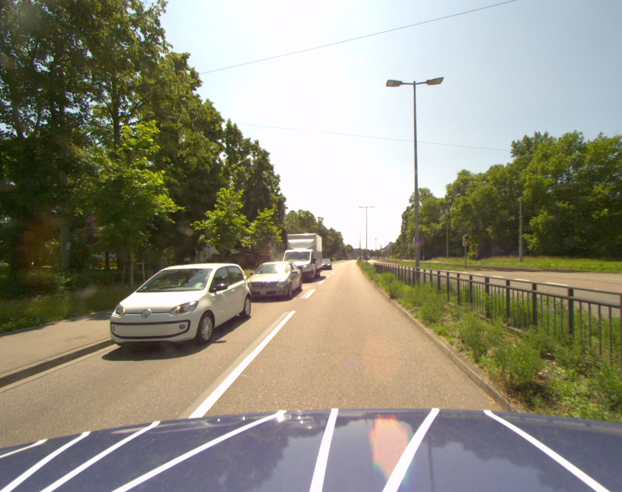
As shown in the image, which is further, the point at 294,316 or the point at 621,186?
the point at 621,186

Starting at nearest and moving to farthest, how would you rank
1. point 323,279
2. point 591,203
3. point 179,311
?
1. point 179,311
2. point 323,279
3. point 591,203

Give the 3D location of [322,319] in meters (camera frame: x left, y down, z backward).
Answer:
(-0.34, 2.00, -8.02)

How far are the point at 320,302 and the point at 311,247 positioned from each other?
10360 millimetres

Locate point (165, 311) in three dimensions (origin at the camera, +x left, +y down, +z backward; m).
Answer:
(2.50, 1.14, -5.35)

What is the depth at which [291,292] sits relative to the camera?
1173 cm

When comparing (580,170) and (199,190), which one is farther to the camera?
(580,170)

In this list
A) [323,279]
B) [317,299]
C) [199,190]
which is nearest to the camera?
[317,299]

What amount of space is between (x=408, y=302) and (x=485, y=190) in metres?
63.7

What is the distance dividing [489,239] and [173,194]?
62600 mm

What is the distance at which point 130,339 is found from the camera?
506 cm

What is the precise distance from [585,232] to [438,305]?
57905 mm

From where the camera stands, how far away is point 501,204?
58.8m

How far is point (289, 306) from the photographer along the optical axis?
10.4m

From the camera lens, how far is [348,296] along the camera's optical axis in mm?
12364

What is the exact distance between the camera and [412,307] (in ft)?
23.4

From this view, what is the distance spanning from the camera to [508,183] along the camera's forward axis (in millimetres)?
64416

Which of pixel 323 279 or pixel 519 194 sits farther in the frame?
pixel 519 194

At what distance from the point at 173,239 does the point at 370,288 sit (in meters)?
16.1

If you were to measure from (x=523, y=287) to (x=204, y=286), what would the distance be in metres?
15.4

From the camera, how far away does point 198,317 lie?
5.40 meters

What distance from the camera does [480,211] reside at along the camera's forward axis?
62.8m

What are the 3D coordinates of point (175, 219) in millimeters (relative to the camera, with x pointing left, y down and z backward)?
(11938, -2228, -27748)
